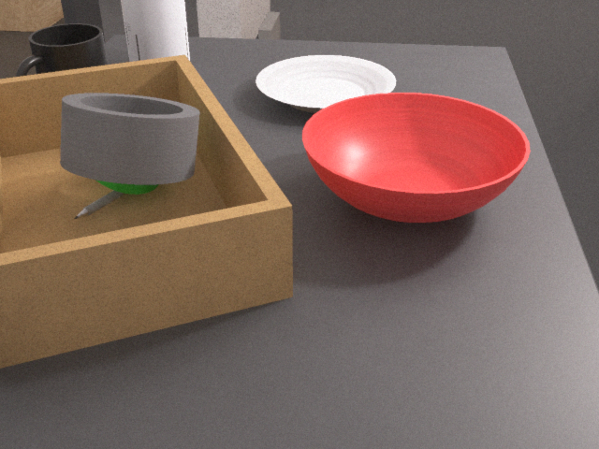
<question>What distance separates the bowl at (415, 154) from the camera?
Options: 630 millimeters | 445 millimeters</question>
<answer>630 millimeters</answer>
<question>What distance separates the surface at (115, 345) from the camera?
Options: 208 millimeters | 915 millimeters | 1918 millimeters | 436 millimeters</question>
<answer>436 millimeters</answer>
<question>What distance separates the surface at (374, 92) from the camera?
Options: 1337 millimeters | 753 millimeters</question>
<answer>753 millimeters</answer>
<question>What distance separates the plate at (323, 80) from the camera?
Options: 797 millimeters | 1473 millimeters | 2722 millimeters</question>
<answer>797 millimeters</answer>
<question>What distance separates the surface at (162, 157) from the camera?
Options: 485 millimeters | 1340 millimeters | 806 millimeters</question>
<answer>485 millimeters</answer>
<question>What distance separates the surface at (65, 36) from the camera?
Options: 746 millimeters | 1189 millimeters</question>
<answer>746 millimeters</answer>
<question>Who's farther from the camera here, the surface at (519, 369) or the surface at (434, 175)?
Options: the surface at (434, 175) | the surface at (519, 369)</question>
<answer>the surface at (434, 175)</answer>
